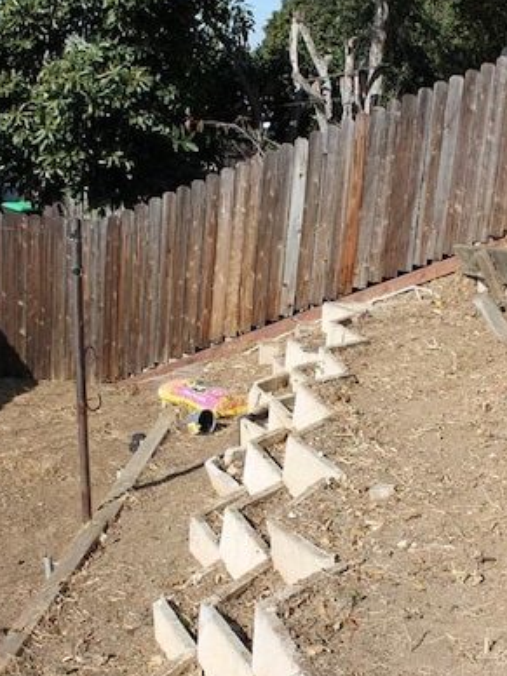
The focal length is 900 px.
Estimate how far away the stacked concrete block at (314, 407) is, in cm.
559.8
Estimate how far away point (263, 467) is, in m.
5.44
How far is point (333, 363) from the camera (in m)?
6.21
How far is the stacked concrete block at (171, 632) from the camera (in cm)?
429.3
